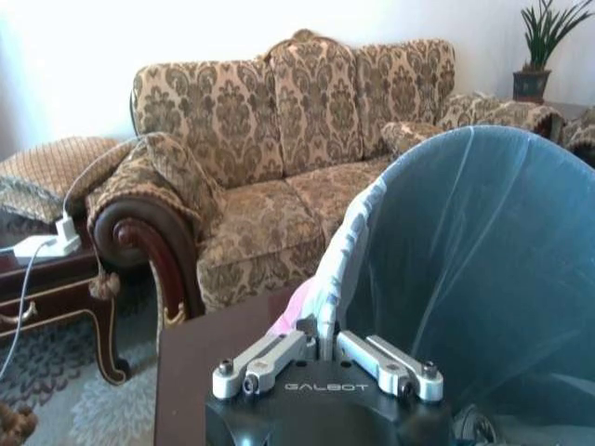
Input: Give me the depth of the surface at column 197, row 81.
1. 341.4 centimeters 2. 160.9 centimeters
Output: 2.
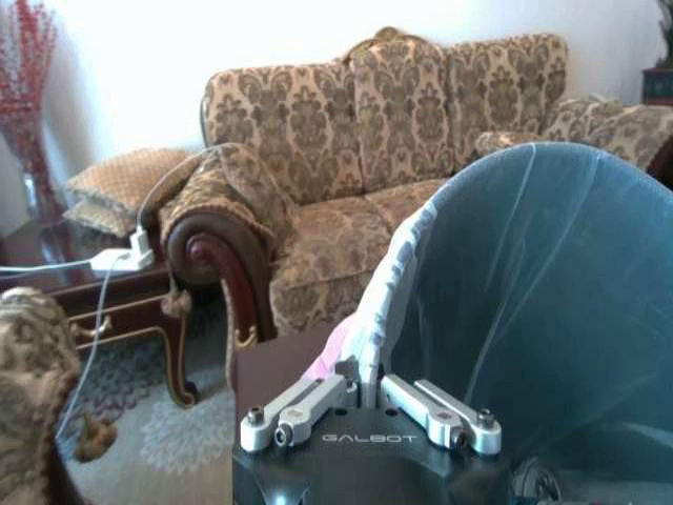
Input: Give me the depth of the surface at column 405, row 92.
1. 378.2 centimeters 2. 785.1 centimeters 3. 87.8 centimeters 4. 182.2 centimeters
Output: 4.
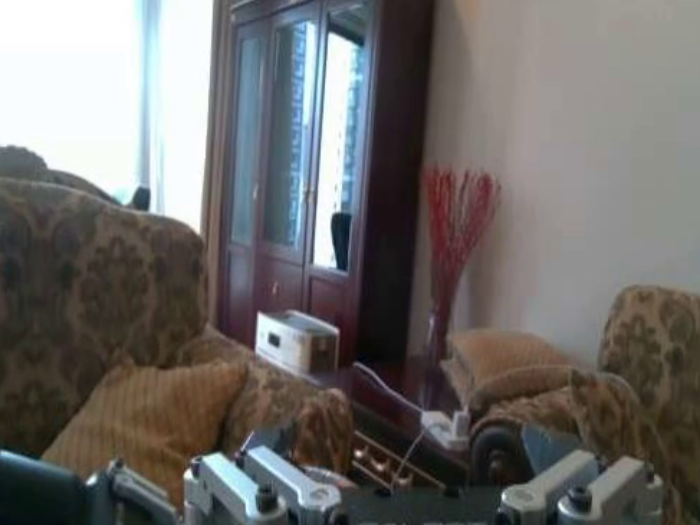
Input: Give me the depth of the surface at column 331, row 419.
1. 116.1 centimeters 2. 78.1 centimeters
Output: 1.
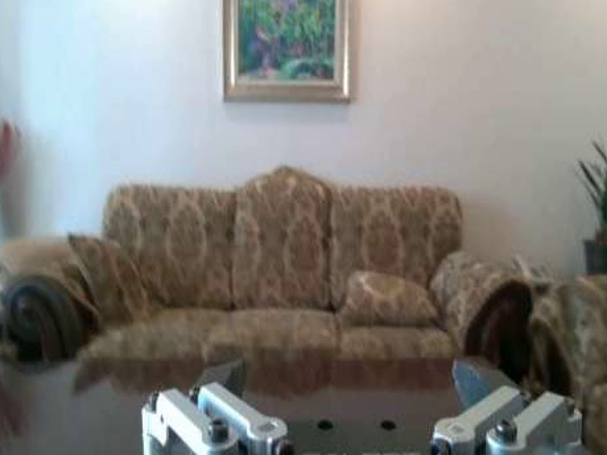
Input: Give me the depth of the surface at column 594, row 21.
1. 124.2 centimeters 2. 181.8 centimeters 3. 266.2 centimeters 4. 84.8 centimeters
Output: 3.
